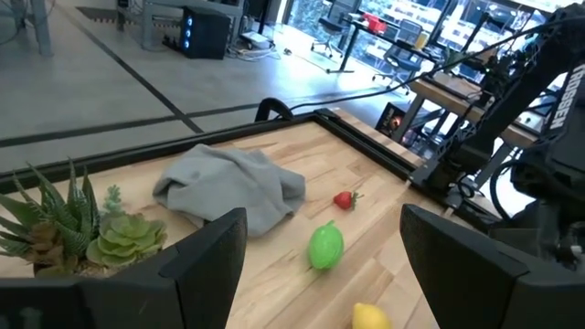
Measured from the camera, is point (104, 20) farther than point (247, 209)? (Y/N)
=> Y.
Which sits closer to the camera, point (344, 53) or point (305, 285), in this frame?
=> Point (305, 285).
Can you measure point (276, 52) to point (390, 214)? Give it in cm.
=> 458 cm.
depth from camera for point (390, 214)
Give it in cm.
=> 59 cm.
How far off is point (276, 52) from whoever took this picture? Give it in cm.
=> 472 cm.
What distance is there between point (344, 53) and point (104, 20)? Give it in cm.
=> 362 cm.
